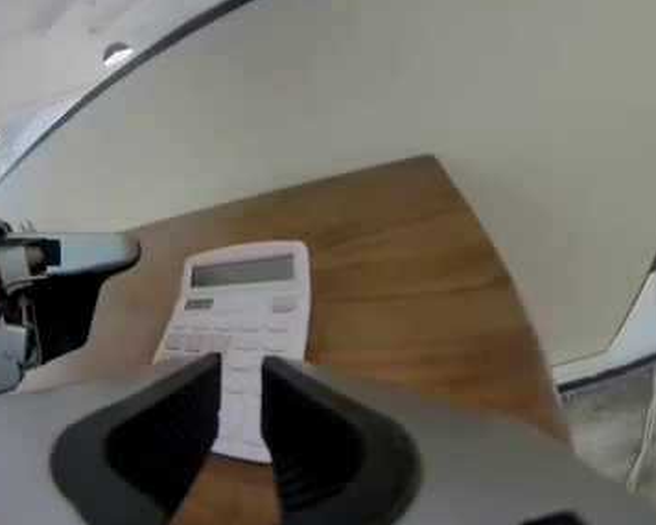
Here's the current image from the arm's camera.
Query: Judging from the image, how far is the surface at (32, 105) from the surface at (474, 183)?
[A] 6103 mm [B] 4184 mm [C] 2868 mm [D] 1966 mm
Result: [A] 6103 mm
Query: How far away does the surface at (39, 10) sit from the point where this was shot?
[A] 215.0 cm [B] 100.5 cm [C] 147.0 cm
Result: [C] 147.0 cm
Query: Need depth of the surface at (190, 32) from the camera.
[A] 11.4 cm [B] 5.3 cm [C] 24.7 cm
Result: [C] 24.7 cm
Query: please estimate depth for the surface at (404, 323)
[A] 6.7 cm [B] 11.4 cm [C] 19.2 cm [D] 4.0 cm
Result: [C] 19.2 cm
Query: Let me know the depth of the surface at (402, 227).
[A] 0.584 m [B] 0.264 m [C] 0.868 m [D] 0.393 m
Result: [B] 0.264 m
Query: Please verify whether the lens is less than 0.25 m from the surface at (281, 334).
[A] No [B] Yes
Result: [B] Yes
